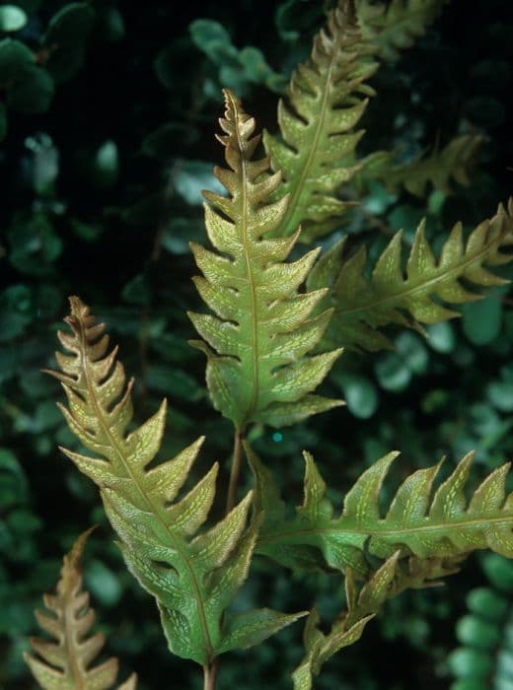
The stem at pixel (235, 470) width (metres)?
0.003 m
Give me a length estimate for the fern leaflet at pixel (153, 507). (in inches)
4.8 in
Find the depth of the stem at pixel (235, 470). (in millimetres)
419 mm
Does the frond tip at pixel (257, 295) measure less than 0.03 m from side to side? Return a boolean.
False
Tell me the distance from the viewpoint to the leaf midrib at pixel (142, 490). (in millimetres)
370 mm
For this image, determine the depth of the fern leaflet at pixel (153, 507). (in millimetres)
372 mm
